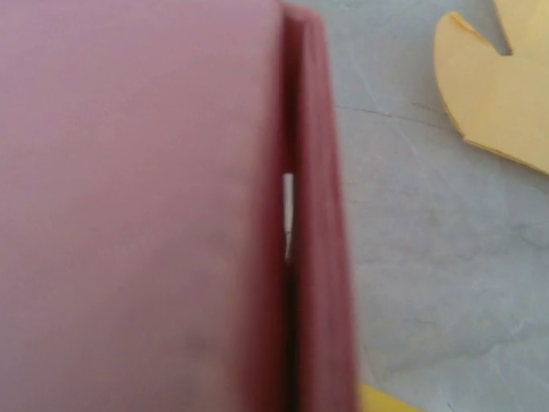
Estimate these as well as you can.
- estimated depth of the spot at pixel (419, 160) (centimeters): 16.7
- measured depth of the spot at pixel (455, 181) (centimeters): 16.4
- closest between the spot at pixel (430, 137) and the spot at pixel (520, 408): spot at pixel (520, 408)
